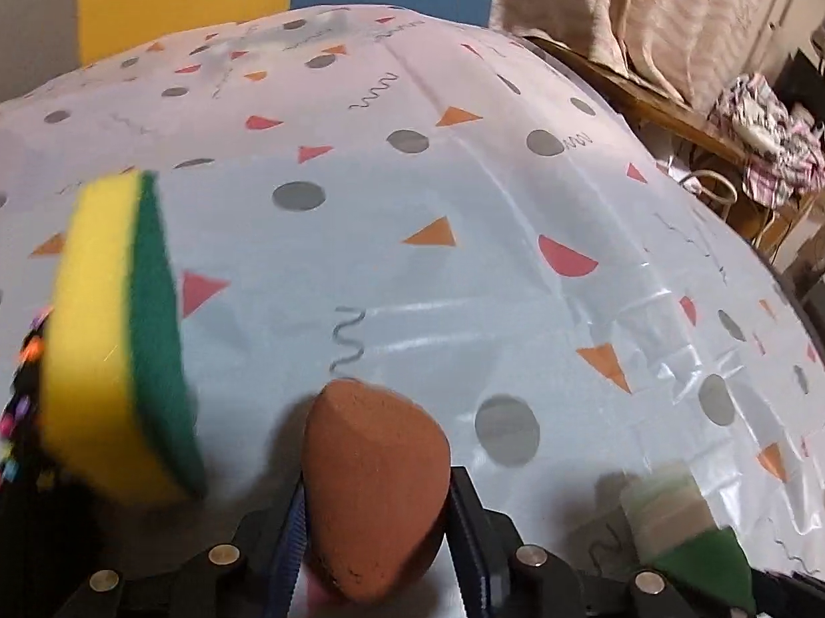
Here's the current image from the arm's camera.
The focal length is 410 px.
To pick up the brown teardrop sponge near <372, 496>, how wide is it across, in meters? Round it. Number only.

0.04

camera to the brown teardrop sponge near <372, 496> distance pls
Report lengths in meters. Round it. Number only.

0.10

